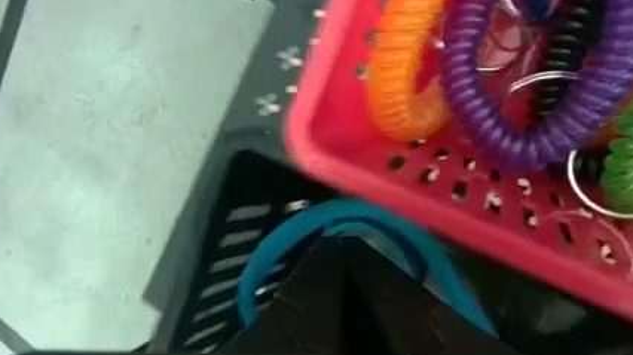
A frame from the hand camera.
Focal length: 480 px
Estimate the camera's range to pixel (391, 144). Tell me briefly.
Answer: I'd say 10.9 cm.
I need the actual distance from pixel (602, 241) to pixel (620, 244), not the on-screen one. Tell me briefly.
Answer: 0.5 cm
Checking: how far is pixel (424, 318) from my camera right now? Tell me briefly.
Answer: Around 6.9 cm.
